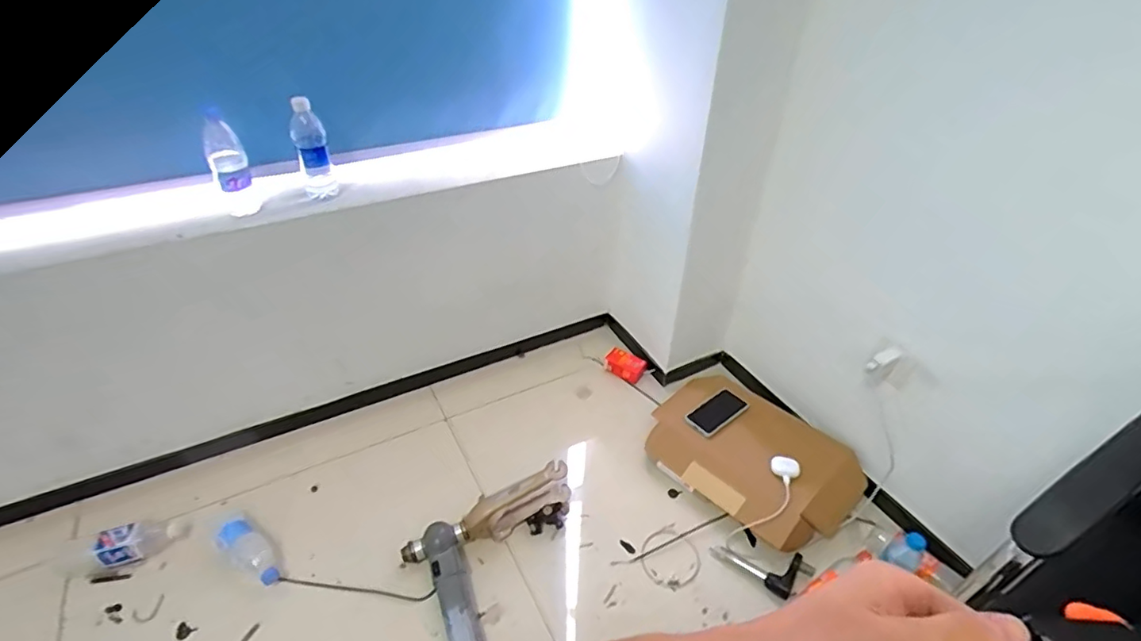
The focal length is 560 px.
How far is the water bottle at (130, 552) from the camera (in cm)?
108.0
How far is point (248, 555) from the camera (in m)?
1.076
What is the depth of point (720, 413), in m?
1.353
